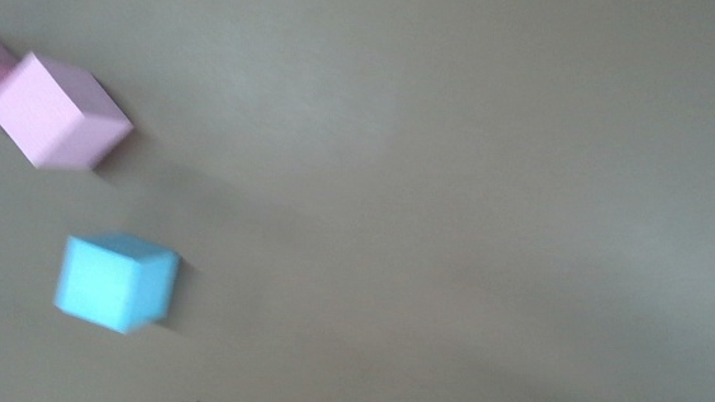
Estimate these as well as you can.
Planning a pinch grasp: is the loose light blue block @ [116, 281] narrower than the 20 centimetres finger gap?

yes

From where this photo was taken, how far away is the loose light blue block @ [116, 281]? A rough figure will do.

Approximately 39 centimetres.

